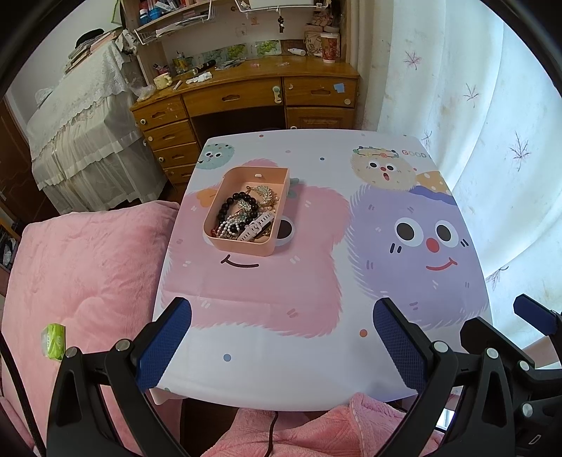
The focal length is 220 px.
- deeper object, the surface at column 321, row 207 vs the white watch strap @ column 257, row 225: the surface at column 321, row 207
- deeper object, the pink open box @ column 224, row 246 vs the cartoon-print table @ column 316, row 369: the pink open box
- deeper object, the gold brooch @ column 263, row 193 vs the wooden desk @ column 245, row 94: the wooden desk
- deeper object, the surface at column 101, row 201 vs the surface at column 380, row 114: the surface at column 101, row 201
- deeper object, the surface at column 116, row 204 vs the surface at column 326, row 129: the surface at column 116, row 204
